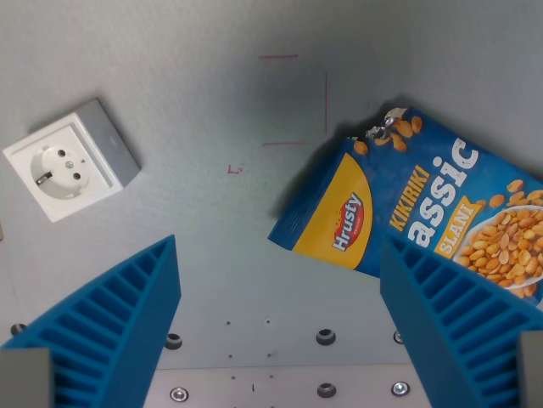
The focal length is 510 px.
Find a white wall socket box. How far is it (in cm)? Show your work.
Location: (72, 163)
Edges: (29, 188), (119, 137)
Span in the image = √((119 - 29)² + (188 - 137)²) = 103 px
Actual span ≈ 7.3 cm
Depth = focal length · actual span / span in the image = 510 · 7.3 / 103 = 36.1 cm
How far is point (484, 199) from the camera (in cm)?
37.8
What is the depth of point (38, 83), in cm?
38.5
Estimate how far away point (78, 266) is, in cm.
44.6
